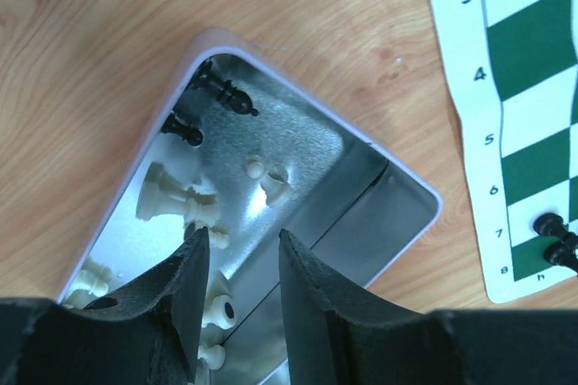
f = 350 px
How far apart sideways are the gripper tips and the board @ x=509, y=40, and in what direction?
12.1 cm right
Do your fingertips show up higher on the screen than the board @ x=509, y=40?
no
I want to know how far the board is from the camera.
15.6 cm
